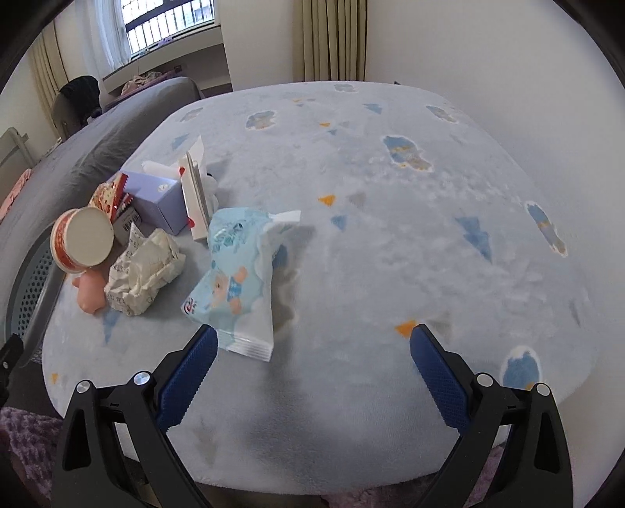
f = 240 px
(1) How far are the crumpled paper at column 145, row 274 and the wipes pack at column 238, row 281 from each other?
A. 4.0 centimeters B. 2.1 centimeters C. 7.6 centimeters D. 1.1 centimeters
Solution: C. 7.6 centimeters
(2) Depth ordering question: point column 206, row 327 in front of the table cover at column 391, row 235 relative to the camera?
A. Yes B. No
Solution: A. Yes
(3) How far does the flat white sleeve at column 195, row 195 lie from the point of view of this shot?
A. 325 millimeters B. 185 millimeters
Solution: B. 185 millimeters
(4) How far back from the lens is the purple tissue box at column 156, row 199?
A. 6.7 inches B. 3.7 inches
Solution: A. 6.7 inches
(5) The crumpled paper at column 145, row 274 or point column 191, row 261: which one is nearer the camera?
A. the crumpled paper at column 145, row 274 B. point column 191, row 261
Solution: A. the crumpled paper at column 145, row 274
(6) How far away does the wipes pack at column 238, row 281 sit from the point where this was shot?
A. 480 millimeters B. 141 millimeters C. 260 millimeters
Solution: B. 141 millimeters
